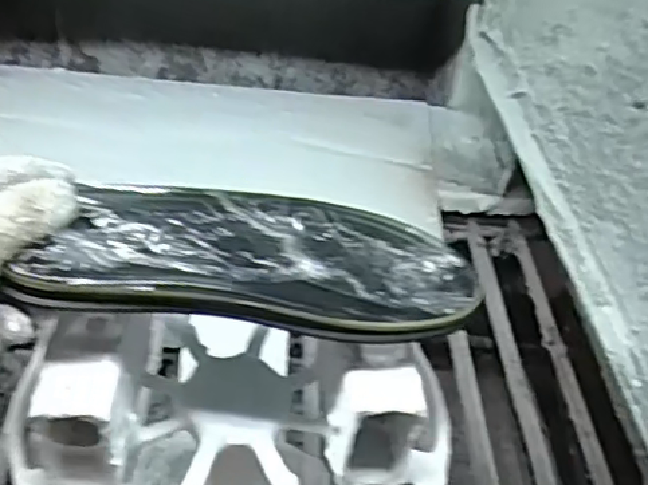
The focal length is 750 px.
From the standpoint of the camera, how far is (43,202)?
1.222 ft

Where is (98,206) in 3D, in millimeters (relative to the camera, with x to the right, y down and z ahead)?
(-122, -19, 402)

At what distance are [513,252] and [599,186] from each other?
13.77 inches

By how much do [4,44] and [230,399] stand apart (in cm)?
169.0

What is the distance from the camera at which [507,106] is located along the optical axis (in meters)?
1.168

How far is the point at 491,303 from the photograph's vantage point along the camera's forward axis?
1.096 meters

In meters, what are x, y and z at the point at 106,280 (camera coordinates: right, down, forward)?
(-0.108, 0.019, 0.370)

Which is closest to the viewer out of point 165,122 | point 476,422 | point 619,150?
point 619,150

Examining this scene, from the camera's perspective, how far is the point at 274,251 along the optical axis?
0.426 meters

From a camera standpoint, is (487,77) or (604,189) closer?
(604,189)

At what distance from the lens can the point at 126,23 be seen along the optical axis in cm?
176.7

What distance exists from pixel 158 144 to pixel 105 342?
75.5 cm

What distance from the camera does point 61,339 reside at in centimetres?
41.1

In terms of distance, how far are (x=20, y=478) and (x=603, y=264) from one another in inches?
25.22

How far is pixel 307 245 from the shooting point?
0.439 metres

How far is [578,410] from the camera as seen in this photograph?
934 mm

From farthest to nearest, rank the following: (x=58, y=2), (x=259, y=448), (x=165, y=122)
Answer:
(x=58, y=2), (x=165, y=122), (x=259, y=448)

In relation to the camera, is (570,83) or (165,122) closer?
(570,83)

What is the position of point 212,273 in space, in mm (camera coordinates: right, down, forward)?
(-58, 17, 391)

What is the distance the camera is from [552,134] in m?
1.001

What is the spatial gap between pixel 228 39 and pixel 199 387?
1441 millimetres

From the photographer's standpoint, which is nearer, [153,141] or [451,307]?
[451,307]

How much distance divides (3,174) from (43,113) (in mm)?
911
